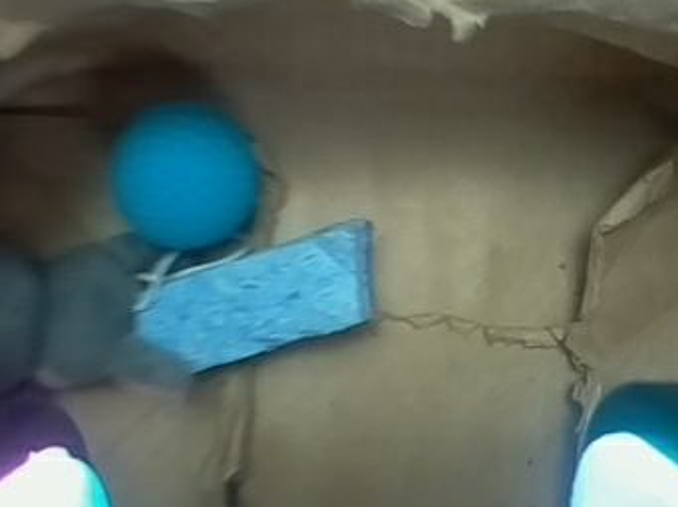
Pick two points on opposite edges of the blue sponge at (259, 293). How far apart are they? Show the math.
Real size ≈ 2.6 cm
Endpoints: (247, 256), (276, 347)
Size in pixels = √((276 − 247)² + (347 − 256)²) = 96 px
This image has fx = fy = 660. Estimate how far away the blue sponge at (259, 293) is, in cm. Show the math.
Distance from the camera = focal length × real size / size in pixels = 660 × 2.6 / 96 = 17.9 cm
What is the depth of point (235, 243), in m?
0.197
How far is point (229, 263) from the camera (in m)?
0.182
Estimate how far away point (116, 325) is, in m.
0.173
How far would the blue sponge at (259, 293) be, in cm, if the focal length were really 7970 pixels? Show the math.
Distance from the camera = focal length × real size / size in pixels = 7970 × 2.6 / 96 = 215.9 cm
